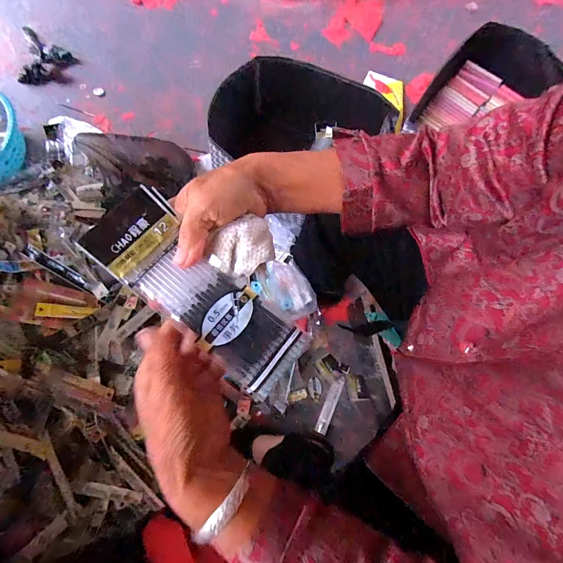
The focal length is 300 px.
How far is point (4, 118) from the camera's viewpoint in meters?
0.861

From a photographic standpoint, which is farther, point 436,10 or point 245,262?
point 436,10

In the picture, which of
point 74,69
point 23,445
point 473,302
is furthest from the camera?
point 74,69

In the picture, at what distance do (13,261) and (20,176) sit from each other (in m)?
0.371

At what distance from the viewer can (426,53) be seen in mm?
1018

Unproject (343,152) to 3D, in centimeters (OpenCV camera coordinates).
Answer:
(5.7, -11.9, 28.0)

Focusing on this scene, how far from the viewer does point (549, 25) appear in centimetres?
112.7

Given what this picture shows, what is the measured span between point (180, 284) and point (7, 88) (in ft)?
3.958

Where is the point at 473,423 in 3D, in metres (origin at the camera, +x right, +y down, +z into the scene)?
(0.130, 0.096, 0.205)

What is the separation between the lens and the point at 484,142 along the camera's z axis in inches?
9.24

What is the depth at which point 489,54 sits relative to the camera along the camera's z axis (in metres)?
0.826

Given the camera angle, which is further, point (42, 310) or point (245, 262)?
point (42, 310)

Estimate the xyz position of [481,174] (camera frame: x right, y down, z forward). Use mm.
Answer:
(156, -84, 236)

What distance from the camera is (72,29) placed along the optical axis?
1021 millimetres

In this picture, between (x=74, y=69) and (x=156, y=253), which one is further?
(x=74, y=69)

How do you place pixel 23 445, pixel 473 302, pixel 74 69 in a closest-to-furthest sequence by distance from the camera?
pixel 473 302 → pixel 23 445 → pixel 74 69

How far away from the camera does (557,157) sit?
0.187m

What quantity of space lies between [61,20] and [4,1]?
0.197 metres

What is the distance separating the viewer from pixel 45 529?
61.0 cm

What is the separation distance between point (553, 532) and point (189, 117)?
1143 millimetres

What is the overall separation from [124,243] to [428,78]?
1.148 meters

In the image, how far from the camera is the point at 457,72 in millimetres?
858

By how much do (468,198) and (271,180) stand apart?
0.551ft
